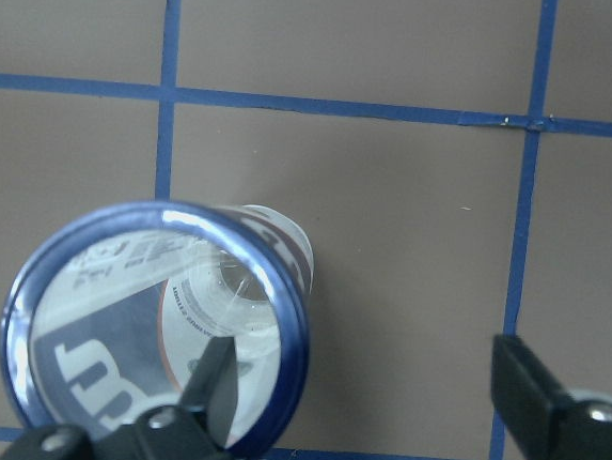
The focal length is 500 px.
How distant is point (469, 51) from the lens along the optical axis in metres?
0.325

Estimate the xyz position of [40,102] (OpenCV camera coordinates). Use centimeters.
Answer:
(-17.4, -8.4, 33.6)

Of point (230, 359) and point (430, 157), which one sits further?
point (430, 157)

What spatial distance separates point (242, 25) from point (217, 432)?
10.87 inches

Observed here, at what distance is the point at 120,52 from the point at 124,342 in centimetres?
22.6

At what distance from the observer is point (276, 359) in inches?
5.54

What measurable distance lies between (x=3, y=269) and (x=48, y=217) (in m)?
0.046

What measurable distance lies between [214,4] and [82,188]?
0.148 meters

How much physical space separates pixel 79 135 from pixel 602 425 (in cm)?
33.3

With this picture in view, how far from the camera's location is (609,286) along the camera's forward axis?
0.330 metres

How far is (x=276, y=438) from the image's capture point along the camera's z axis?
0.133 meters

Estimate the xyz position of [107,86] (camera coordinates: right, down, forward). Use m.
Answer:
(-0.130, -0.094, 0.334)

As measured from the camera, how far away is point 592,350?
13.10 inches

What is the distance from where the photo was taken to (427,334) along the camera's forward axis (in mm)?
336

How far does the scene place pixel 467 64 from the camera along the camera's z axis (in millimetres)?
326

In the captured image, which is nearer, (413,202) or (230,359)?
(230,359)

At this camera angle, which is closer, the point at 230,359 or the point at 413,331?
the point at 230,359

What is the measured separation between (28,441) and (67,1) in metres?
0.317

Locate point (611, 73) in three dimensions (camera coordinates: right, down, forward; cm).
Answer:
(20.3, -10.4, 32.3)

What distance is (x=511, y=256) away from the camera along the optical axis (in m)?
0.331

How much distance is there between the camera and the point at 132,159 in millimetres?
336
